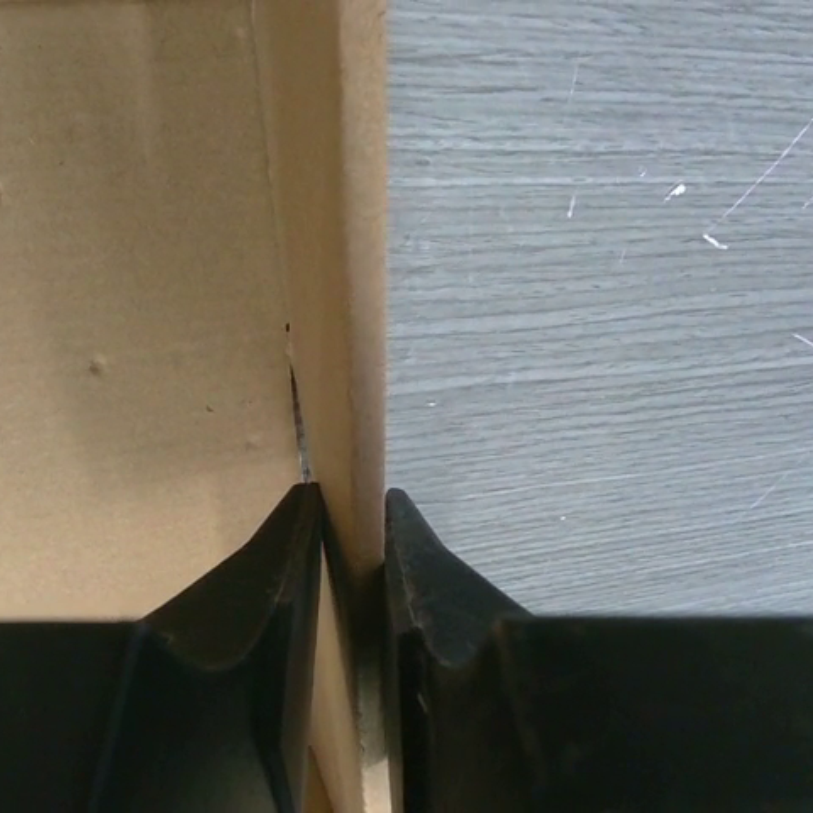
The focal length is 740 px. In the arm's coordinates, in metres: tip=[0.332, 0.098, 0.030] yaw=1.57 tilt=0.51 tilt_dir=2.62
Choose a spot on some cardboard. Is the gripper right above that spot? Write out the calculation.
Cardboard: at (12, 207)
Spot straight below the gripper: (328, 470)
Error right in the picture ≈ -0.054 m
Error up in the picture ≈ 0.059 m
Picture right, in the arm's axes = (cos(yaw), sin(yaw)) = (cos(1.57), sin(1.57)) = (0.001, 1.000)
Picture up, in the arm's axes = (-sin(yaw), cos(yaw)) = (-1.000, 0.001)
Move = error right × picture right + error up × picture up = -0.054 × (0.001, 1.000) + 0.059 × (-1.000, 0.001) = (-0.059, -0.054) m
Target = tip + move = (0.332, 0.098) + (-0.059, -0.054) = (0.273, 0.044) m
Distance to move = √((-0.059)² + (-0.054)²) = 0.080 m
Lined up (within 0.02 m)? 0.080 ≥ 0.02, so no
